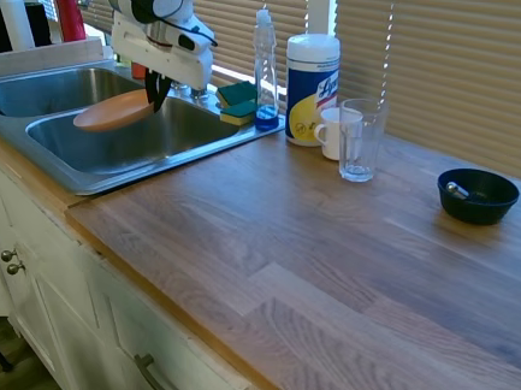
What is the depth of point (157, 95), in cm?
95.4
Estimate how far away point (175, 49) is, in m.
0.86
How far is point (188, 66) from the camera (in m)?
0.88
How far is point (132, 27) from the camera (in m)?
0.87
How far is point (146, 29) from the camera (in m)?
0.84
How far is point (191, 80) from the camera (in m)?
0.90
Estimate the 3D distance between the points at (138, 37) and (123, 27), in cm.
3.3
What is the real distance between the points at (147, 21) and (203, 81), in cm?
17.2
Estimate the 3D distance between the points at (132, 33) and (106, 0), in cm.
14.8
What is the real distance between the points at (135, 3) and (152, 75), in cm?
23.0
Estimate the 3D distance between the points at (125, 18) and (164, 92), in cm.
14.8
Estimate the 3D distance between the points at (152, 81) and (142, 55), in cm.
5.3
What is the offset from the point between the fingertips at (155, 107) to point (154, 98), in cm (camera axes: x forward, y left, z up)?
-2.5, -0.4, 1.4
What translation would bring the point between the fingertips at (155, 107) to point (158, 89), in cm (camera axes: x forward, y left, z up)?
-4.4, -1.6, 2.6
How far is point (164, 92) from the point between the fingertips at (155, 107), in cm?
5.4
